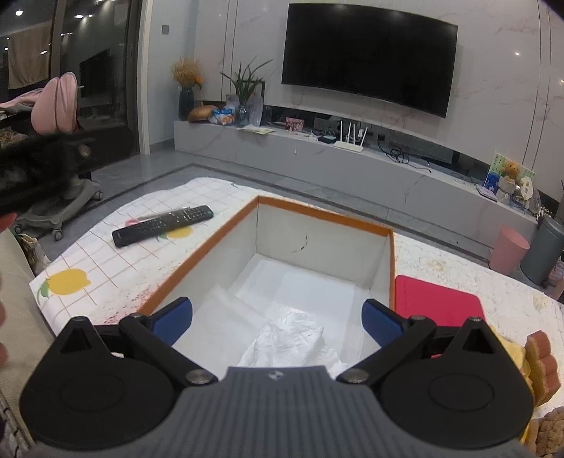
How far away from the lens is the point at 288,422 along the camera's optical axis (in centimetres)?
4.5

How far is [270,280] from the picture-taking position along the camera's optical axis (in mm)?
416

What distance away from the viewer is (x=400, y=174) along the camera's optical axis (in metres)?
1.510

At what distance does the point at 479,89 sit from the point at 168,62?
264.8 cm

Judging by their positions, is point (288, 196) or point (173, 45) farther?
point (173, 45)

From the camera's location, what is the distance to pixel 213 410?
47 millimetres

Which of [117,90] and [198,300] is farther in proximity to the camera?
[117,90]

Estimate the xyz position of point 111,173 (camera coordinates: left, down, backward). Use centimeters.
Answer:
(139.1, -54.8, -185.6)

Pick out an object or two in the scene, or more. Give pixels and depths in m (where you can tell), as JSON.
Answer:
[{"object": "red flat cloth", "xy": [437, 299], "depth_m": 0.240}, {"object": "lemon-print tablecloth", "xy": [106, 275], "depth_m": 0.384}, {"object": "pink chair", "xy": [56, 106]}, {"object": "grey bin", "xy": [543, 247]}, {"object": "black remote", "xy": [162, 226], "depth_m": 0.499}, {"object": "crumpled white soft sheet", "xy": [289, 338], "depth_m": 0.266}]

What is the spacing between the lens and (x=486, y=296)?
0.410 m

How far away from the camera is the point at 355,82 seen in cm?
149.6

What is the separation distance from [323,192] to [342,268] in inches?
55.40

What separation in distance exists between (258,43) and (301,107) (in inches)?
27.05

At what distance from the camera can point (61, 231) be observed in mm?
1080

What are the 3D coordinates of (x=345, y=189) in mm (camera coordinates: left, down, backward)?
(-463, -340, -1747)

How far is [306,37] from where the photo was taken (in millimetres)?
1463

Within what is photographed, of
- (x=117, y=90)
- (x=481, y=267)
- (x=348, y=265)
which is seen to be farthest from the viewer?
(x=117, y=90)

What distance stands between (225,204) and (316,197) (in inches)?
44.58
